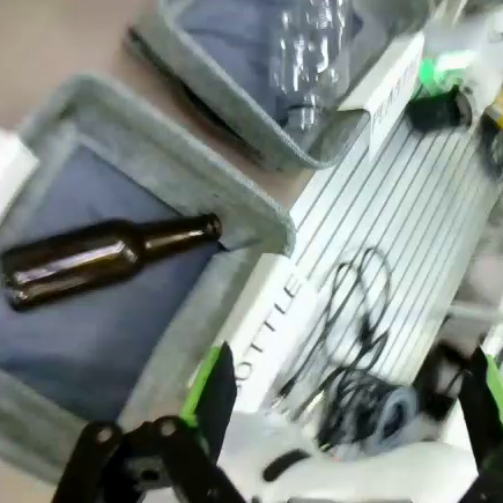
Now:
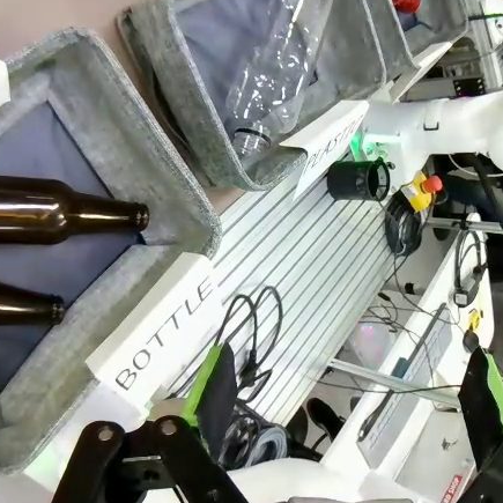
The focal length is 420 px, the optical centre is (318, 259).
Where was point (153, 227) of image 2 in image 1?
[228, 231]
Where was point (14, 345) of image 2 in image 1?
[116, 382]
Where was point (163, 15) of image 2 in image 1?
[162, 24]
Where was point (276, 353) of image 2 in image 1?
[391, 311]
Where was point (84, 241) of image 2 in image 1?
[164, 263]
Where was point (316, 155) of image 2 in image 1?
[379, 110]
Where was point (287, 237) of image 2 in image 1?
[378, 192]
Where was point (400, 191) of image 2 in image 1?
[485, 114]
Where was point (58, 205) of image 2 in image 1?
[123, 243]
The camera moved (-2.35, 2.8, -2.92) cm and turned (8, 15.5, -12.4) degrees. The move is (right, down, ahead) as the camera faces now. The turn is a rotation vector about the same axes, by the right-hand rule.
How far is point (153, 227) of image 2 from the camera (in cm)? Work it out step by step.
Match in image 1: (228, 231)
Lens distortion: too large to triangulate
Estimated depth ~ 37.7 cm
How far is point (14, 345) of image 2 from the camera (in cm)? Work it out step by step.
Match in image 1: (116, 382)
Lens distortion: too large to triangulate
Estimated depth ~ 30.0 cm
